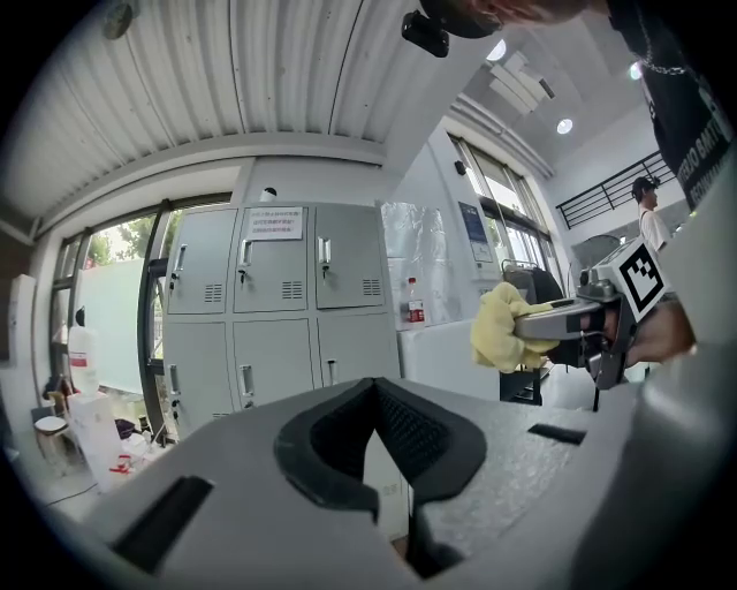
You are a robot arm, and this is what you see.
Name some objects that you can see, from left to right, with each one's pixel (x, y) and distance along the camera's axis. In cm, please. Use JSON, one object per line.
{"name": "white paper notice", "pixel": [264, 224], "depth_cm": 59.8}
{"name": "gray metal locker", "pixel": [271, 275], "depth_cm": 57.4}
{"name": "gray metal locker", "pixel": [273, 358], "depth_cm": 52.3}
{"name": "gray metal locker", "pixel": [348, 250], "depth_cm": 67.3}
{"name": "gray metal locker", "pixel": [351, 347], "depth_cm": 60.6}
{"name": "white plastic bottle", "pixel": [415, 317], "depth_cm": 72.0}
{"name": "white paper notice", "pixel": [481, 251], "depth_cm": 157.2}

